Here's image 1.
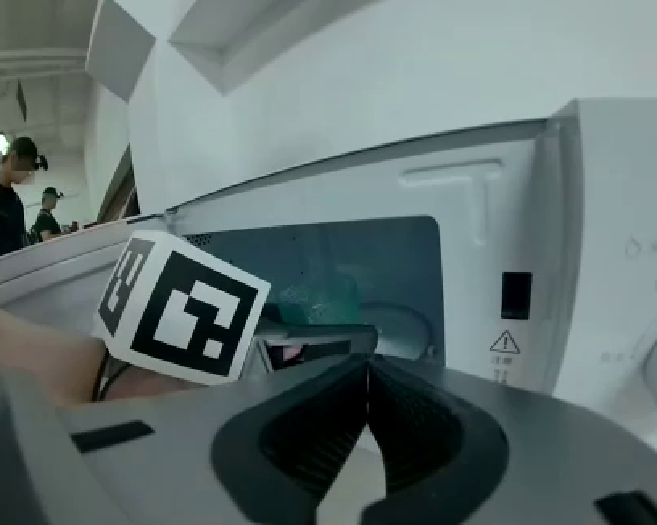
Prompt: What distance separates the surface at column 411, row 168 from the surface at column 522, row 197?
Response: approximately 4.4 cm

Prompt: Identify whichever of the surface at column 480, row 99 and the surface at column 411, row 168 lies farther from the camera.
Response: the surface at column 480, row 99

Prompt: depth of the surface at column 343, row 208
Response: approximately 11.7 cm

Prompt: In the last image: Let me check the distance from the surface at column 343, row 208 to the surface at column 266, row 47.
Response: approximately 59.3 cm

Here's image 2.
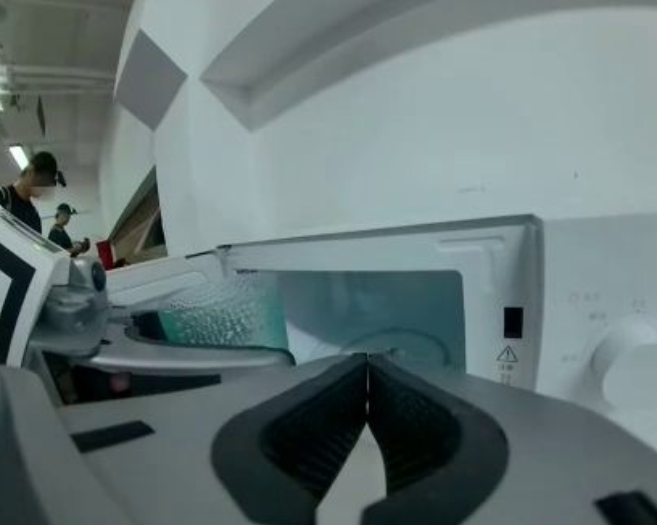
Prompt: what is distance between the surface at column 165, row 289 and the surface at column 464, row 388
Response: approximately 31.0 cm

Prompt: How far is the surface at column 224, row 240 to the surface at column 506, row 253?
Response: approximately 66.6 cm

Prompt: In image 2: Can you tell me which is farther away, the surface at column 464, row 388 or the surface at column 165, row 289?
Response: the surface at column 165, row 289

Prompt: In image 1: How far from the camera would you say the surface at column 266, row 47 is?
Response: approximately 44.5 cm

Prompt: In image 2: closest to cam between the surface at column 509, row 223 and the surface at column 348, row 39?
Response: the surface at column 509, row 223

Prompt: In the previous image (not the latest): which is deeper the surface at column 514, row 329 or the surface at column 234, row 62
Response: the surface at column 234, row 62

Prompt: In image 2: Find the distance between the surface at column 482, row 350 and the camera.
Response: approximately 13.9 cm

